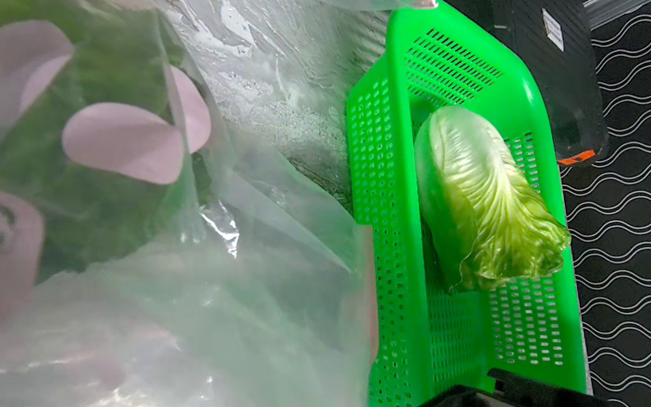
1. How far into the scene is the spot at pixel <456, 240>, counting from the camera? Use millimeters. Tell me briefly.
Its depth is about 362 mm.
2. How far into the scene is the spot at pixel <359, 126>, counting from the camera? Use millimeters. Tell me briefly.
Its depth is about 350 mm.
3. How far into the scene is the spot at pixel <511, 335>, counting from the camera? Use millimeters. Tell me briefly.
Its depth is about 438 mm.
